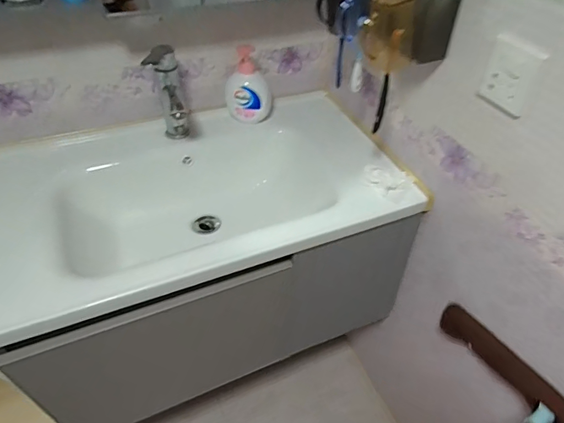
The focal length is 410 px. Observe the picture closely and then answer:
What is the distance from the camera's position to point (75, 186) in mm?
809

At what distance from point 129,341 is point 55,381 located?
7.09 inches

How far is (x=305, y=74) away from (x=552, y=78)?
63.2cm

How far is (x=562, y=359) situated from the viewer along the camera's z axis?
594 millimetres

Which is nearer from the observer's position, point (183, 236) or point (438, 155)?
point (438, 155)

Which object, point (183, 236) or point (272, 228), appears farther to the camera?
point (183, 236)

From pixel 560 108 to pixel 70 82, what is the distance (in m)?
0.846

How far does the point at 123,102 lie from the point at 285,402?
101.4 centimetres

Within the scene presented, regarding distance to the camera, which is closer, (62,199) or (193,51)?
(62,199)

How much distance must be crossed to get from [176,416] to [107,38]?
1.022 metres

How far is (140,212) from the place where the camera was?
891 mm

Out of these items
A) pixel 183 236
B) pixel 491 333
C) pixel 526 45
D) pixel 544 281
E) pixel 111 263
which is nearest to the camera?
pixel 526 45

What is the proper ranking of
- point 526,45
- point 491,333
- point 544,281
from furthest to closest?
point 491,333 → point 544,281 → point 526,45

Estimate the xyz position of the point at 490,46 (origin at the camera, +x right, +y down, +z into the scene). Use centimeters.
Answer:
(30.4, -24.0, 58.2)

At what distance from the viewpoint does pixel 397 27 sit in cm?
63.6

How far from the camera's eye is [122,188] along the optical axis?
0.873m

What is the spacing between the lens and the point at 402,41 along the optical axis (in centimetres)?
65.2

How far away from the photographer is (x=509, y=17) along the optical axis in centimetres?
54.1

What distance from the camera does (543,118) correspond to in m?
0.531

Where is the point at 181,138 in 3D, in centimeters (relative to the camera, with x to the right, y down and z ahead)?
(-22.0, -16.0, 92.9)

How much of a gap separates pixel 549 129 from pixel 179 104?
62.6 centimetres

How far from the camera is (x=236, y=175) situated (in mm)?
978

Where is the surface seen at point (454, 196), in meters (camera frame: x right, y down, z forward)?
(0.322, -0.028, 0.738)
